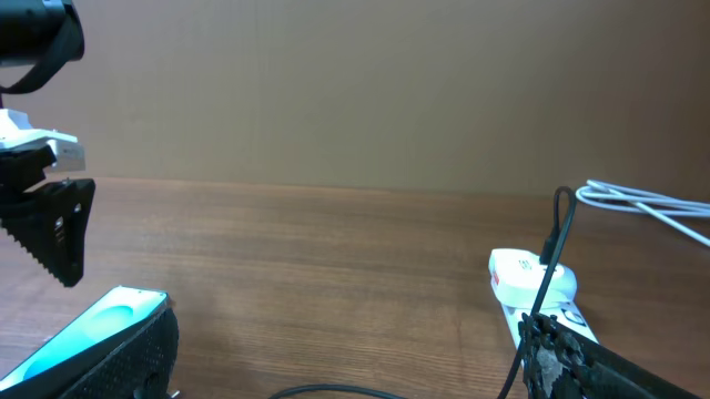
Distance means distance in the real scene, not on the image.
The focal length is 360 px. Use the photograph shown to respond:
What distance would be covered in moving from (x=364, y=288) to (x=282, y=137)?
1.095ft

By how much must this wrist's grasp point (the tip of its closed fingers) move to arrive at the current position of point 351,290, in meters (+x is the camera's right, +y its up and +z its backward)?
(0.000, -0.066, -0.299)

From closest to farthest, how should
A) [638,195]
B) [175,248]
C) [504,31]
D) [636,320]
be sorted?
[636,320]
[175,248]
[504,31]
[638,195]

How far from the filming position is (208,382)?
0.944 feet

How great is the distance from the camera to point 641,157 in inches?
22.74

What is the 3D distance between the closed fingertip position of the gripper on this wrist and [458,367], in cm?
25.3

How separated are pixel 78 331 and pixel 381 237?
343 millimetres

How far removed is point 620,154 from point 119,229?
780mm

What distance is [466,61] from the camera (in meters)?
0.542

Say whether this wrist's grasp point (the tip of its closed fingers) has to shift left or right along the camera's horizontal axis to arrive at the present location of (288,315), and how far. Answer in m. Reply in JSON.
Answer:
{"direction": "left", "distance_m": 0.062}

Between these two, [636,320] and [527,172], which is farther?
[527,172]

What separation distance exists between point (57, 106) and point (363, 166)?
22.13 inches

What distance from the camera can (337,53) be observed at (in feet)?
1.827

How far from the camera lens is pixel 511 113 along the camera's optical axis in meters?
0.569

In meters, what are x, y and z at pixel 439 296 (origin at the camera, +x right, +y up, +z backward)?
(0.095, -0.105, -0.385)

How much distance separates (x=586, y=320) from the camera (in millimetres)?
354

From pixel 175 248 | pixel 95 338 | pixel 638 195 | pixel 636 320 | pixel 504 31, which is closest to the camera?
pixel 95 338

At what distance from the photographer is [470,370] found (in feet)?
0.986

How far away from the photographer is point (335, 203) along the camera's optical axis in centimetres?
59.1

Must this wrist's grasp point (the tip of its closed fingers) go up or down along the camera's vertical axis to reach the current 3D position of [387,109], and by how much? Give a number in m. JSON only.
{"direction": "up", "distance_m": 0.181}

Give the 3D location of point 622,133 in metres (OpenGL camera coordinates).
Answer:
(0.430, 0.103, -0.564)

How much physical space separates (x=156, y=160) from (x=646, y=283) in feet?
2.511

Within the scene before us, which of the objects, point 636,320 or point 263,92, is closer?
point 636,320

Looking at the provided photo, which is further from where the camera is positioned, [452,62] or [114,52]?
[114,52]

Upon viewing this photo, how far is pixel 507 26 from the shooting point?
1.694ft

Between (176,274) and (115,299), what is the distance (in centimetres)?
6.6

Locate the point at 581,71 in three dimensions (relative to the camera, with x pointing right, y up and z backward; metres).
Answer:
(0.344, 0.190, -0.533)
